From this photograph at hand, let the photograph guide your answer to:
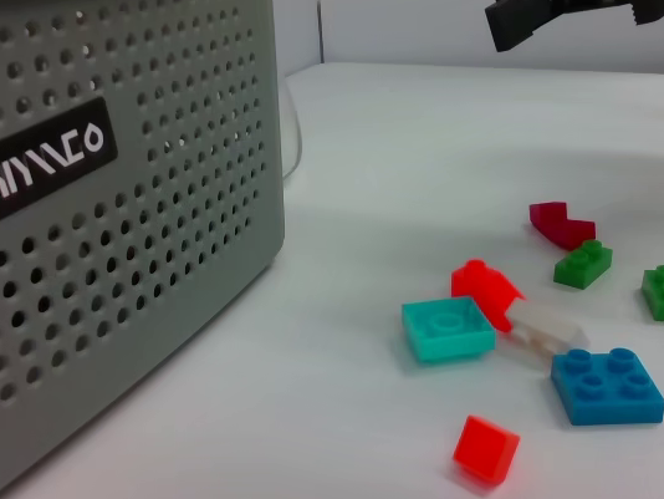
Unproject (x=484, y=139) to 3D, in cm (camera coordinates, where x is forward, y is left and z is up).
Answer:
(58.3, -11.7, 8.4)

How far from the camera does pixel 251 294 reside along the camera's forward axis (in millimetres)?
372

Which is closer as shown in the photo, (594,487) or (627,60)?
(594,487)

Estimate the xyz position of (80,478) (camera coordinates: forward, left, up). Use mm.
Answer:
(258, 85, -77)

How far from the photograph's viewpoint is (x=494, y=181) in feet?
1.64

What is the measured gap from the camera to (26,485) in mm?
256

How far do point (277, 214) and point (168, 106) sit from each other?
0.359 ft

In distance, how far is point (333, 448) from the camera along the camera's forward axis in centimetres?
26.4

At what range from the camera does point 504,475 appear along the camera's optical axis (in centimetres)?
24.3

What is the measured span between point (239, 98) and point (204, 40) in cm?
3.6

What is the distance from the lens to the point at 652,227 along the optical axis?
0.42 metres

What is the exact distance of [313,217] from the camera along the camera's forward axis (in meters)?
0.46

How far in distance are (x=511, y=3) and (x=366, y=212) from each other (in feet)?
0.61

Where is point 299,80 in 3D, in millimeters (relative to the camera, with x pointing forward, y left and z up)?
(820, 35, 183)

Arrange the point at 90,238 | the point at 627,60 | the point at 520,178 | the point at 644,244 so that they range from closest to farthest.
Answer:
the point at 90,238 → the point at 644,244 → the point at 520,178 → the point at 627,60

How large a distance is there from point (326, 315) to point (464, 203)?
156 mm

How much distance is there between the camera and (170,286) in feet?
0.99

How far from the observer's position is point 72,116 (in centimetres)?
24.4

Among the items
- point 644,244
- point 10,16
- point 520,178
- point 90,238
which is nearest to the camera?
point 10,16

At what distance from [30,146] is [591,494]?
202 mm

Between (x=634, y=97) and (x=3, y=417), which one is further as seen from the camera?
(x=634, y=97)

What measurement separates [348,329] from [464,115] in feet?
1.21

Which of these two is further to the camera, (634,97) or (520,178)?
(634,97)
